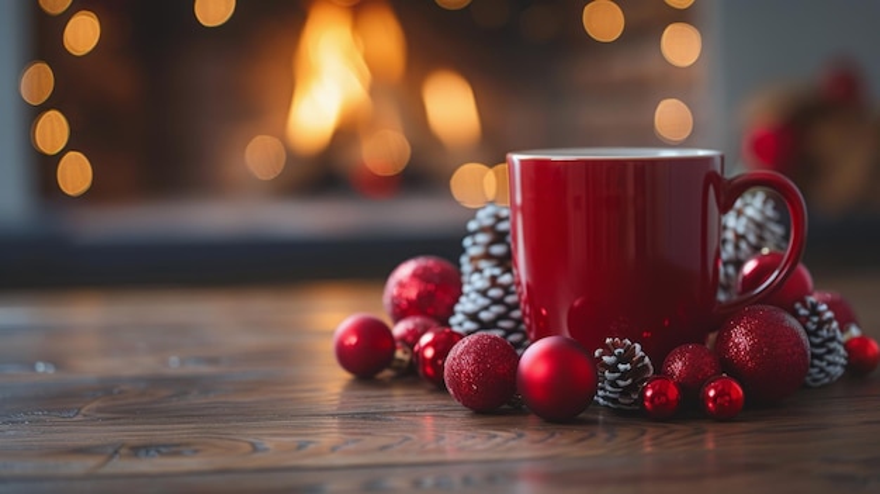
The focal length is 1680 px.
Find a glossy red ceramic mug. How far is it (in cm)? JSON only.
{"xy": [631, 244], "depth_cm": 64.2}
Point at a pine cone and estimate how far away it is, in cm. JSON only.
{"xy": [489, 280], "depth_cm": 71.2}
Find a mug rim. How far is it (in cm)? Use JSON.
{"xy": [612, 152], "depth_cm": 69.6}
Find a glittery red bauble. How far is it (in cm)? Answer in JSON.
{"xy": [764, 352], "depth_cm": 63.2}
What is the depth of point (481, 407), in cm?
63.1
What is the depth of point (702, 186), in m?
0.650
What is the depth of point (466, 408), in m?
0.641
